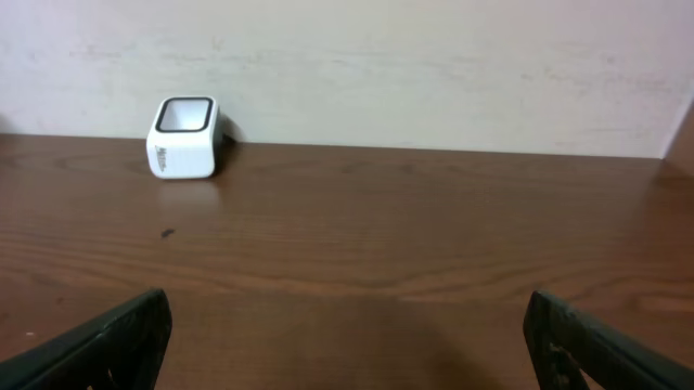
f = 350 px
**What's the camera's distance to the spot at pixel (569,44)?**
roughly 52.0 centimetres

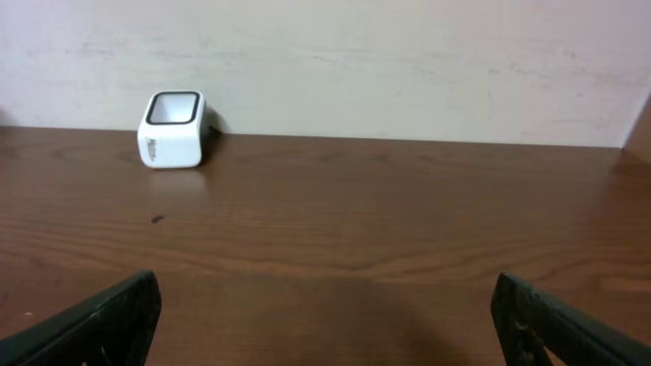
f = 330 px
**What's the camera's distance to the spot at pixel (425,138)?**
roughly 61.0 centimetres

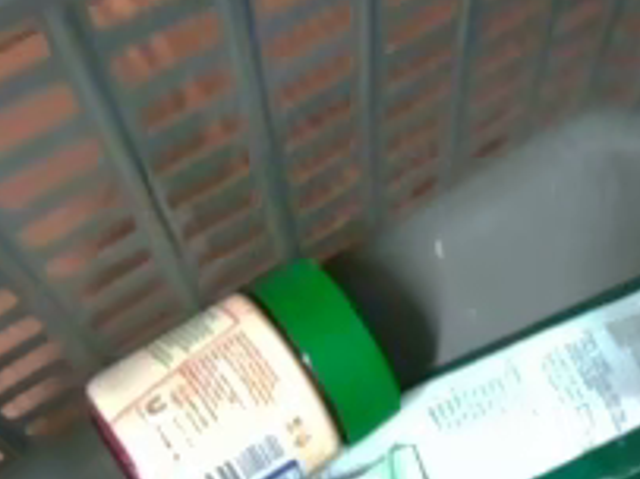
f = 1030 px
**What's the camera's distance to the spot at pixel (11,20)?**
roughly 21.1 centimetres

